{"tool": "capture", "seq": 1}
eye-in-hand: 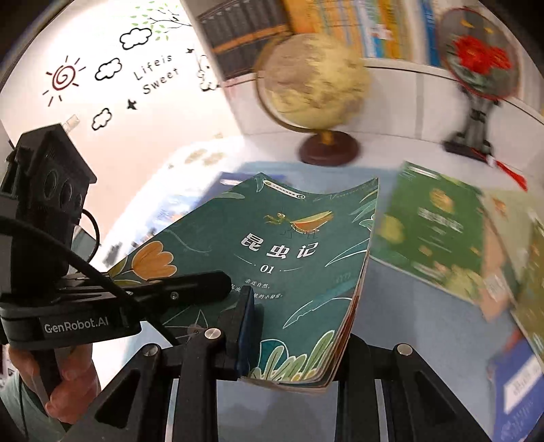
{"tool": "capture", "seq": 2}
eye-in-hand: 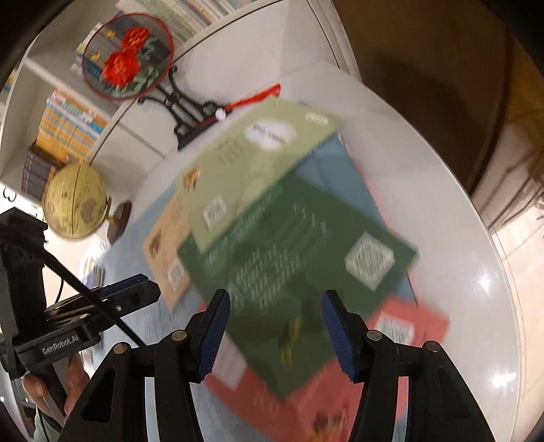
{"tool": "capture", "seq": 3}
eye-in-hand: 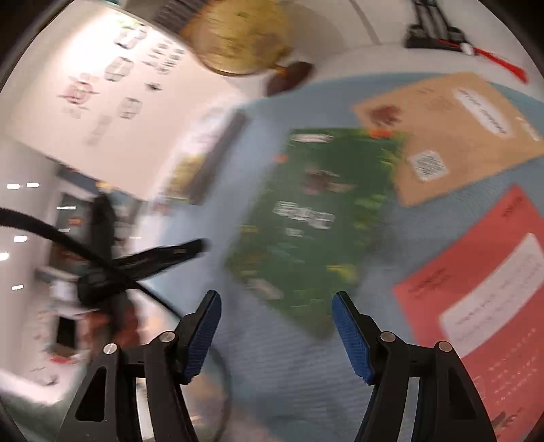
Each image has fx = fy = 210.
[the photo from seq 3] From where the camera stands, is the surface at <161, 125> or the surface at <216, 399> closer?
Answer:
The surface at <216, 399> is closer to the camera.
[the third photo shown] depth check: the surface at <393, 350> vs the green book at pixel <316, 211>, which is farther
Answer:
The green book at pixel <316, 211> is the more distant one.
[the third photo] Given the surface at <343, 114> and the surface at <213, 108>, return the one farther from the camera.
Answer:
The surface at <213, 108> is more distant.
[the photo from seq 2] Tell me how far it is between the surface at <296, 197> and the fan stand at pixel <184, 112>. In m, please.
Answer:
~0.355m
